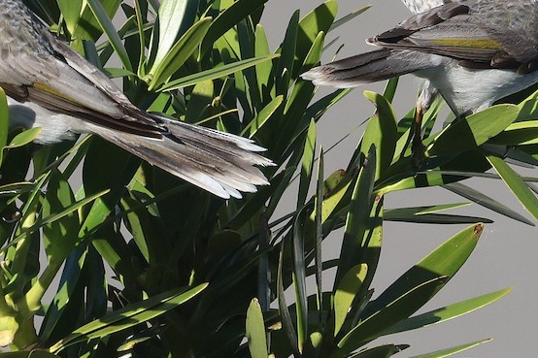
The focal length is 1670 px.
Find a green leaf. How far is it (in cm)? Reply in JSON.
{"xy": [130, 316], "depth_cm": 84.4}
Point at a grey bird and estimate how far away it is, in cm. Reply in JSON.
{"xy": [55, 72], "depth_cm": 86.5}
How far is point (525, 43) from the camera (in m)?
0.970
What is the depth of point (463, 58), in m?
0.934
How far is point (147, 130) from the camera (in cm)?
80.8
